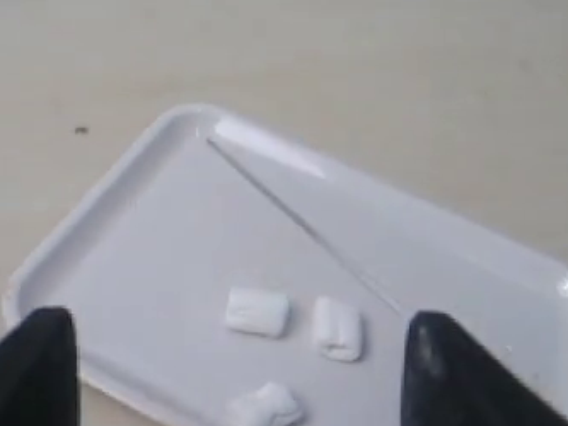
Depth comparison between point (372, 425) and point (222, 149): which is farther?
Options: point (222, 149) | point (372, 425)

point (222, 149)

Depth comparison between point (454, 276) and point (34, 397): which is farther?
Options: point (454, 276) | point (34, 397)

point (454, 276)

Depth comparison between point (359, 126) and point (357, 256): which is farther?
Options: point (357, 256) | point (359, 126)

point (359, 126)

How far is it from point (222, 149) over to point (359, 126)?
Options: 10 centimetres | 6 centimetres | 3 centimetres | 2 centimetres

10 centimetres

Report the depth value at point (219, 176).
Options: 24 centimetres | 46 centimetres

46 centimetres

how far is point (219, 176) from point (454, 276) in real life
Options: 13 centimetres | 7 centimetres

13 centimetres

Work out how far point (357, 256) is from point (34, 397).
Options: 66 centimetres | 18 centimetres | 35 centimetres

35 centimetres

